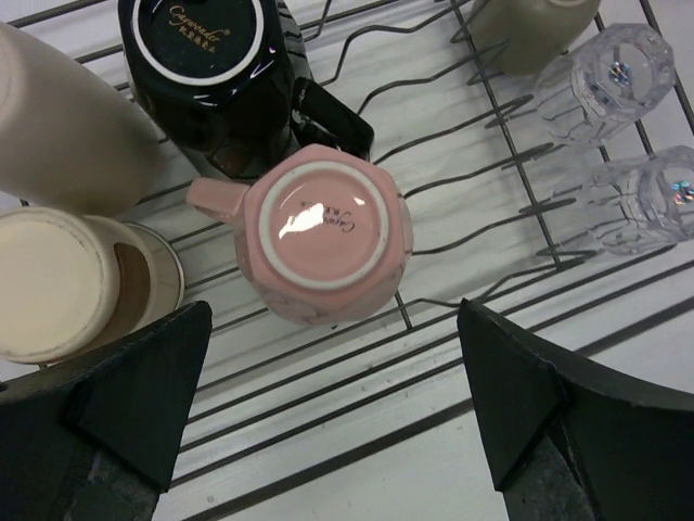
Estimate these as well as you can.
The cream cup located at (60, 284) would fall on which page of a book spread, right or left, if the image is printed as-is?
=> left
If a spotlight sweeping sideways lit the pale pink mug located at (324, 233) first and then the cream cup located at (60, 284), which way was it moving, left or right?
=> left
If the arm must grab whichever item is horizontally nearer the right edge of the image, which does it take, the pale pink mug located at (324, 233) or the tan cup located at (65, 119)?
=> the pale pink mug
To slide the black mug located at (211, 66) toward the centre of the photo, which side of it should you push on, left or right?
=> left
Camera's view: is leftward or rightward the way to push the tan cup located at (65, 119) so it ends up touching the black mug located at (211, 66)?
=> rightward
